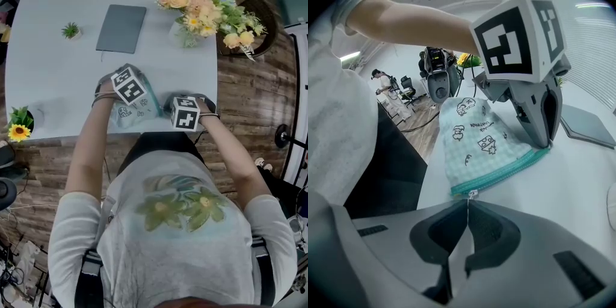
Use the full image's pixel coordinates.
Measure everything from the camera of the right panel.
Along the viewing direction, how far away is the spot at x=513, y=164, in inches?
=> 4.4 in
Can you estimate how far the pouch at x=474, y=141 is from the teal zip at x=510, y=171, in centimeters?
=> 6.6 cm
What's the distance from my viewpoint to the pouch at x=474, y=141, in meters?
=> 0.127 m
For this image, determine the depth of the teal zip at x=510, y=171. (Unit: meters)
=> 0.112 m
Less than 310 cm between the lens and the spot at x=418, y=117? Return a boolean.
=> True
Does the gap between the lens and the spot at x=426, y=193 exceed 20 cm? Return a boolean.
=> False
